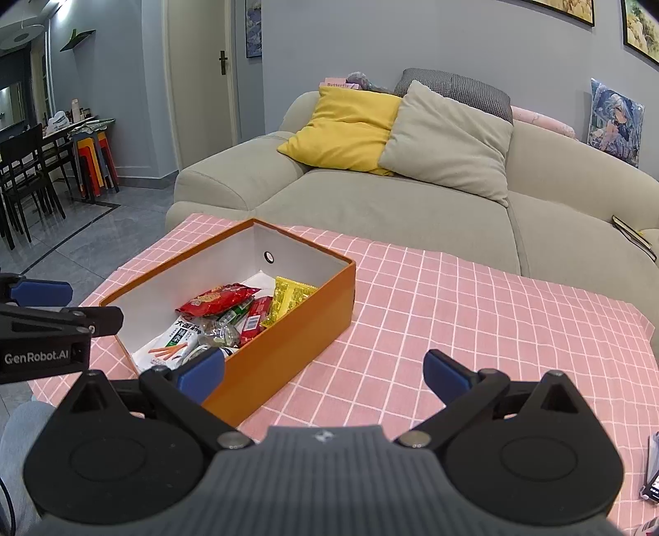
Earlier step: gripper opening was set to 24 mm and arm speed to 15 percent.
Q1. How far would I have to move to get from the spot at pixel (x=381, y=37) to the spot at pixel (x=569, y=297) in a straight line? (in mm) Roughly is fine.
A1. 1319 mm

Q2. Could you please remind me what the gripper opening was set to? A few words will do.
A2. 24 mm

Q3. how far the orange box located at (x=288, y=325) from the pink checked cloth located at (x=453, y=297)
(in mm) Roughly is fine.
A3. 330 mm

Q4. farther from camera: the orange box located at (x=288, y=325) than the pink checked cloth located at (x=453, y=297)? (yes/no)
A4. no

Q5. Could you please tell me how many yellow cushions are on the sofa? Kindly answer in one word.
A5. One

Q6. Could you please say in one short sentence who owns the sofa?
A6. I can't tell from the photo who owns the sofa.

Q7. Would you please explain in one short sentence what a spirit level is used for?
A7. A spirit level is used to check whether a surface is perfectly horizontal or vertical.

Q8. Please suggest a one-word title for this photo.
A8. Snacks

